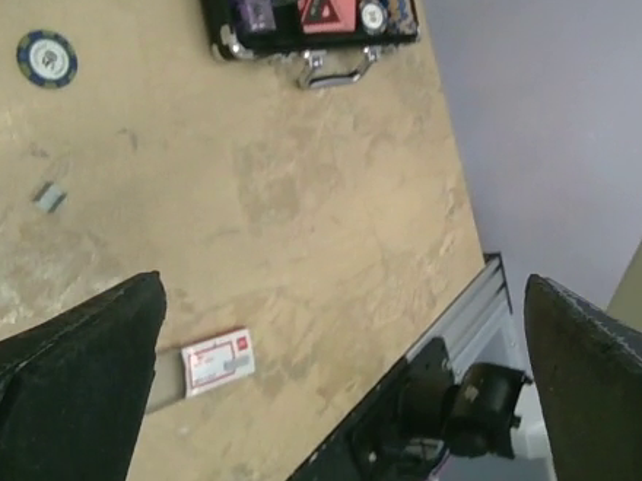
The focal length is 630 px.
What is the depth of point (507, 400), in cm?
61.7
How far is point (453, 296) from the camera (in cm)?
83.5
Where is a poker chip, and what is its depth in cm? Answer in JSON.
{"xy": [47, 60], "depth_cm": 42.1}
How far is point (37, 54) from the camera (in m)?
0.41
